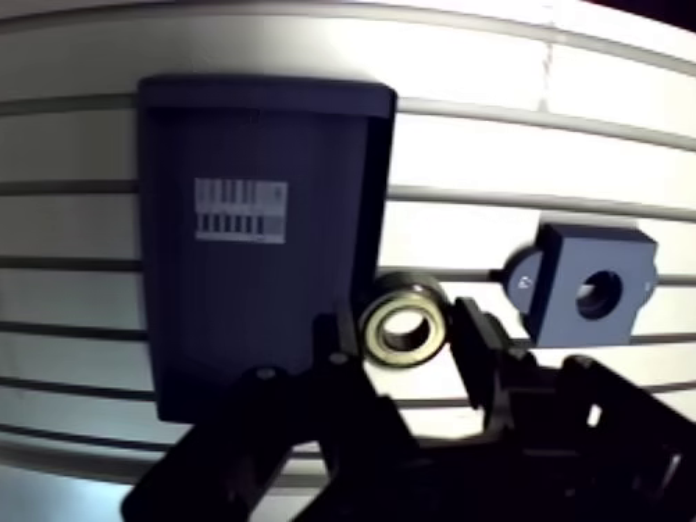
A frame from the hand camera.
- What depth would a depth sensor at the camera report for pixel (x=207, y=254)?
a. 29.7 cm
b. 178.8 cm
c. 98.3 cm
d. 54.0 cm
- a
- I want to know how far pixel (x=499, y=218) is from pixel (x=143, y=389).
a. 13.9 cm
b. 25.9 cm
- b
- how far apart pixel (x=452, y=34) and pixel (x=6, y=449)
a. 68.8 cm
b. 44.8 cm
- b
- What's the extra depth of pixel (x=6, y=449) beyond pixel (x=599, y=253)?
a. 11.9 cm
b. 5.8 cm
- b
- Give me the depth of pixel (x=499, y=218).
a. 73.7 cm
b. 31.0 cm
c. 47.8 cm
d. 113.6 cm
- b
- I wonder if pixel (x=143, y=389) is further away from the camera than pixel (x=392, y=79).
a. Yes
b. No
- a
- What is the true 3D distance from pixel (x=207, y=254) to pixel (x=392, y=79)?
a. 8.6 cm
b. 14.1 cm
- b
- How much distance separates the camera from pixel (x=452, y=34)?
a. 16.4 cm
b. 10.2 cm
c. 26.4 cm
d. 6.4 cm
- c
